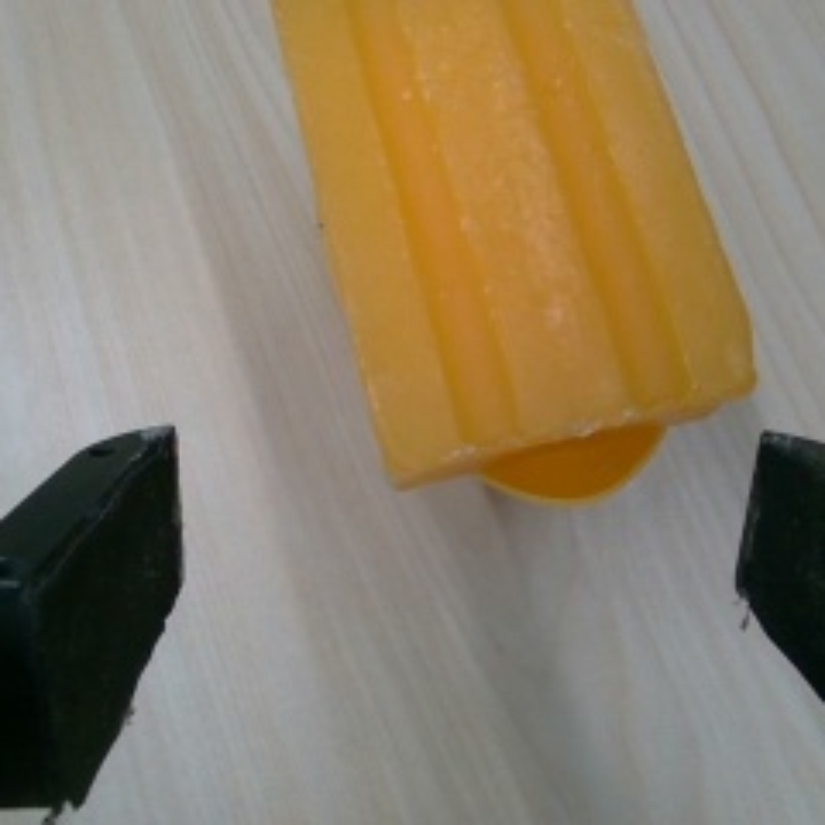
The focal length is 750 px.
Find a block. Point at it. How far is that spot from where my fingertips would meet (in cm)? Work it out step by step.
Where the fingertips would meet: pixel (446, 455), depth ≈ 11.2 cm
Block: pixel (517, 214), depth ≈ 14.0 cm
Ahead = object depth − fingertip depth = 14.0 − 11.2 = 2.8 cm
Right of the fingertips ≈ 1.6 cm
Down from the fingertips ≈ -4.4 cm
Total distance = √(ahead² + right² + down²) = √(2.8² + 1.6² + (-4.4)²) = 5.5 cm
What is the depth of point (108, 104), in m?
0.237
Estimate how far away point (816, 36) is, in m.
0.239
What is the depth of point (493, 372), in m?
0.134
